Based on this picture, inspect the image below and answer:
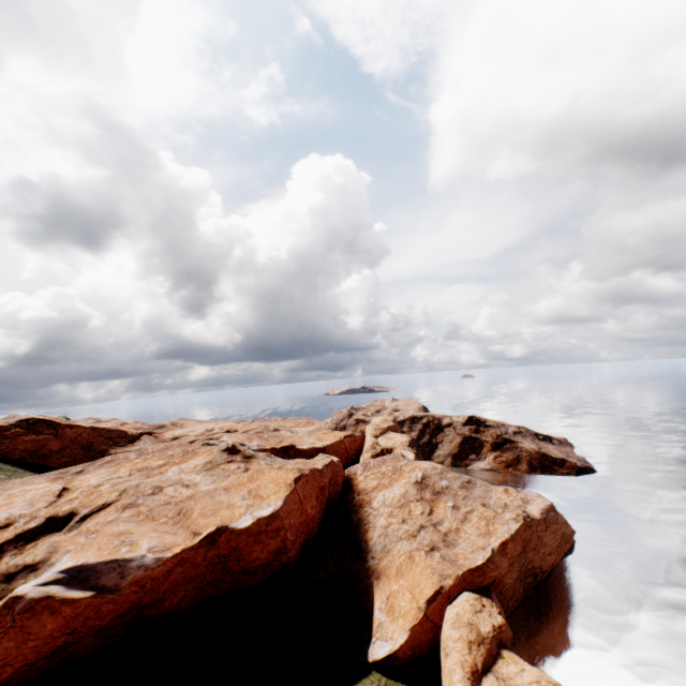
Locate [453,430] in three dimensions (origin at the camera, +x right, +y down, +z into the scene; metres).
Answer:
(23.09, 18.18, 71.38)

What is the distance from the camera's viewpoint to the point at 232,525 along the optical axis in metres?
26.3

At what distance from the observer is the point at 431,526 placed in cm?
3431

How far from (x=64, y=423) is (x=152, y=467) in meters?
23.1

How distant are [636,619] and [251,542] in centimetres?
3191

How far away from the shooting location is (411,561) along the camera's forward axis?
2945 cm

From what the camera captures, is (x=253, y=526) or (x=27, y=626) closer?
(x=27, y=626)

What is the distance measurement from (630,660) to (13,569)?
4139 cm

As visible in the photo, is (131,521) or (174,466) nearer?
(131,521)

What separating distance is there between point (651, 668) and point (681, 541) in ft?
70.6

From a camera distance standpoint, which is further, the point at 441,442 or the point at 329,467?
the point at 441,442

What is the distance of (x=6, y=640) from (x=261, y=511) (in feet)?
49.3

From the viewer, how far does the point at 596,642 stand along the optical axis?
2608 centimetres

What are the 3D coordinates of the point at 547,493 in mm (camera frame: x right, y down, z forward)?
(31552, 23270, 53000)

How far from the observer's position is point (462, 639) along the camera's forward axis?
2148cm

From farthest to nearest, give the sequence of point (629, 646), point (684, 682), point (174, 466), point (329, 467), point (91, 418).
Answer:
point (91, 418)
point (174, 466)
point (329, 467)
point (629, 646)
point (684, 682)

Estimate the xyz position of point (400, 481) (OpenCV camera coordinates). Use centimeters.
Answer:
(752, 1821, 4500)

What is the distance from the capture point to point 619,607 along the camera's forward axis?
1156 inches

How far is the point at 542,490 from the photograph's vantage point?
178 ft

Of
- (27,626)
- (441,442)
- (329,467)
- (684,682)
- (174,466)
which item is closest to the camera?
(27,626)

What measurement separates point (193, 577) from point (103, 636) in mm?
5568

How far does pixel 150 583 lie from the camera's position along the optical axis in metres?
22.0

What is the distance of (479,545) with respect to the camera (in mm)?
29797
